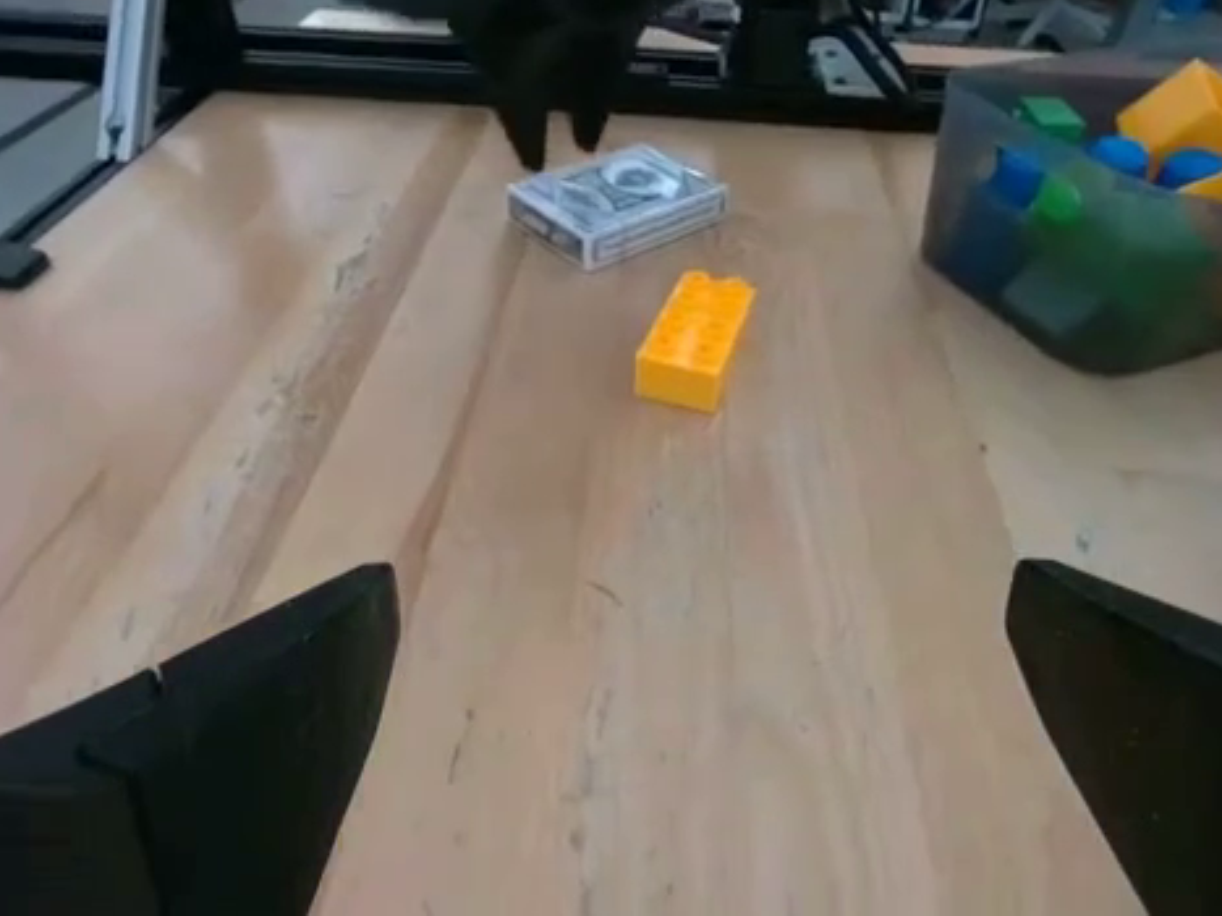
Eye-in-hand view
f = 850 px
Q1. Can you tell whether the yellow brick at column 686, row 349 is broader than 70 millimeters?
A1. No

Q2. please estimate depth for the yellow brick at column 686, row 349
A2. 31.8 centimeters

